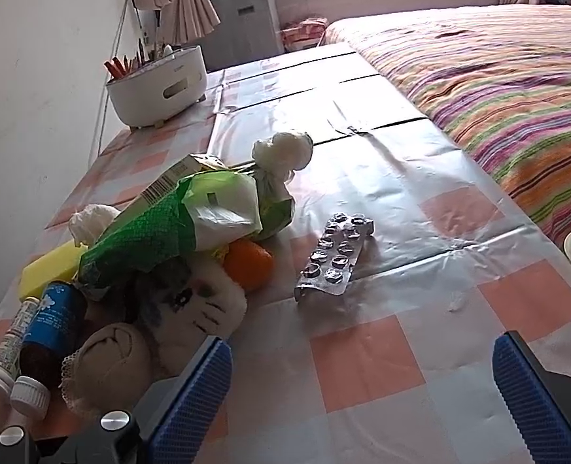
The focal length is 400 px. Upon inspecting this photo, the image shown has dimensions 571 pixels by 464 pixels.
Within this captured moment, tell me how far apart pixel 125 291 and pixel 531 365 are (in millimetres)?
268

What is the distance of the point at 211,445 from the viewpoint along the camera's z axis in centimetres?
20.0

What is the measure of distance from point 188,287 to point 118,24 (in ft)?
4.87

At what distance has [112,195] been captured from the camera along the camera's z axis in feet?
1.75

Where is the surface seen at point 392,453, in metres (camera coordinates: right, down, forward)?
(0.048, 0.109, 0.169)

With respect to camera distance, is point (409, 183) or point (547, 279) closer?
point (547, 279)

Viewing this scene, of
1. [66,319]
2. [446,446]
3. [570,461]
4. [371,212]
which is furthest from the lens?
[371,212]

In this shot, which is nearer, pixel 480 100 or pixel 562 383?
pixel 562 383

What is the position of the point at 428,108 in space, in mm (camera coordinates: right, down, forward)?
(205, -185, 545)

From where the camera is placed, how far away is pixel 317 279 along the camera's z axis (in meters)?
0.26

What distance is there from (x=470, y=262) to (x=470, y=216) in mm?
54

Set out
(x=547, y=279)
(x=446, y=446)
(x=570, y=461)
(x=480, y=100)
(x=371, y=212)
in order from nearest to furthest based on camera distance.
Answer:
(x=570, y=461) → (x=446, y=446) → (x=547, y=279) → (x=371, y=212) → (x=480, y=100)

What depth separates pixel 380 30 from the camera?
1.09m

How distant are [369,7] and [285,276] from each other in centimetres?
270.3

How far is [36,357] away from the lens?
248 millimetres

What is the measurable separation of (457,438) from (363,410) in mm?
52

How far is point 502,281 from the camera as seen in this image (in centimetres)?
23.3

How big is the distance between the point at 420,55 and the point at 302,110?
32.6cm

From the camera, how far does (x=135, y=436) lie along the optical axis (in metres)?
0.08

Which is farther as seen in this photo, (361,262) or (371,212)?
(371,212)

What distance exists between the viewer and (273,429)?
7.90 inches

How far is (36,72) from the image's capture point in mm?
812

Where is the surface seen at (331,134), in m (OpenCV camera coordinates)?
(0.057, -0.123, 0.499)
